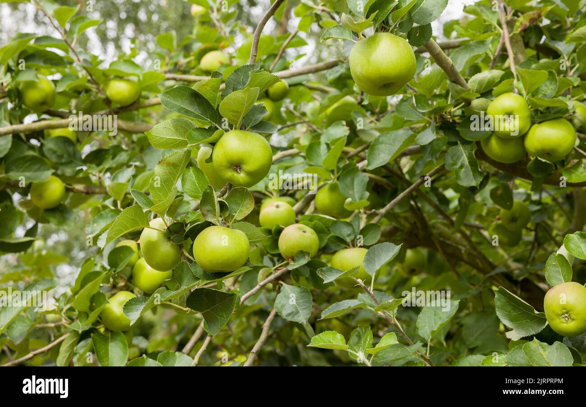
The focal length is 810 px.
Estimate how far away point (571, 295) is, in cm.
100.9
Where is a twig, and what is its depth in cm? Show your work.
Location: (261, 338)
Endpoints: (248, 365), (275, 309)
Span in the image = sqrt((275 - 248)**2 + (365 - 309)**2) = 62 px
True span ~ 9.6 cm
Depth = focal length * true span / span in the image = 810 * 9.6 / 62 = 125.4 cm
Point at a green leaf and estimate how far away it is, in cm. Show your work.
Location: (189, 103)
Endpoints: (163, 92), (219, 117)
Span in the image = sqrt((219 - 163)**2 + (117 - 92)**2) = 61 px
True span ~ 8.0 cm
Depth = focal length * true span / span in the image = 810 * 8.0 / 61 = 106.2 cm
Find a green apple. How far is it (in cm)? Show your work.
Location: (382, 64)
Endpoints: (350, 72), (414, 55)
Span in the image = sqrt((414 - 350)**2 + (72 - 55)**2) = 66 px
True span ~ 8.5 cm
Depth = focal length * true span / span in the image = 810 * 8.5 / 66 = 104.3 cm
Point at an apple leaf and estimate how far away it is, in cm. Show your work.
Location: (212, 307)
Endpoints: (189, 295), (230, 315)
Span in the image = sqrt((230 - 189)**2 + (315 - 295)**2) = 46 px
True span ~ 6.1 cm
Depth = focal length * true span / span in the image = 810 * 6.1 / 46 = 107.4 cm
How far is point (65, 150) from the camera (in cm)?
163.8
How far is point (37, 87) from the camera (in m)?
1.61
